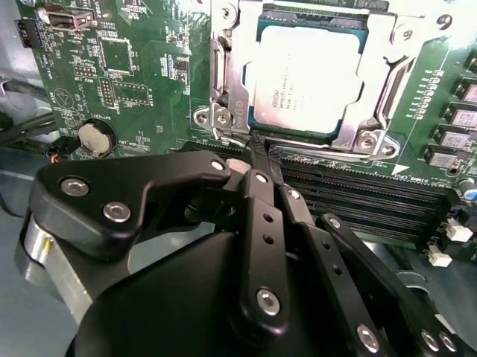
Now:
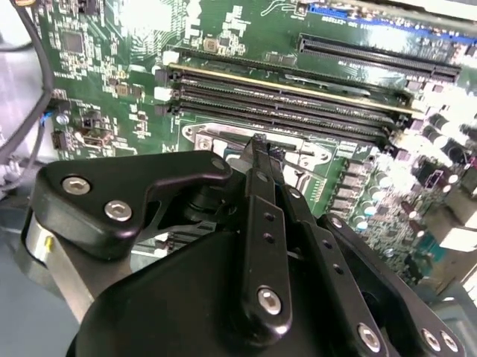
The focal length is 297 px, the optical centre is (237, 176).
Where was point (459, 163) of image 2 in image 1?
out of view
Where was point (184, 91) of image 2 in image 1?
out of view
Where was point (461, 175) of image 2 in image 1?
out of view
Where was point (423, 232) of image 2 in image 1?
out of view
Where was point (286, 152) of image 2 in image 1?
[370, 14]
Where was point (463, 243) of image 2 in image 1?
out of view
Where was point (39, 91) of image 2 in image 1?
out of view
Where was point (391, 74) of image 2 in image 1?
out of view
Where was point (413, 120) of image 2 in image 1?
out of view
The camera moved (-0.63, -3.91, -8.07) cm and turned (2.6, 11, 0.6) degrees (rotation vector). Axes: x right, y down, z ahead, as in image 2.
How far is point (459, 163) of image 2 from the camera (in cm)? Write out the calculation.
Match in image 1: out of view, so can't triangulate
Depth ≈ 18.3 cm
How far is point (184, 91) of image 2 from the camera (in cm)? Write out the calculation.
Match in image 1: out of view, so can't triangulate
Depth ≈ 18.2 cm
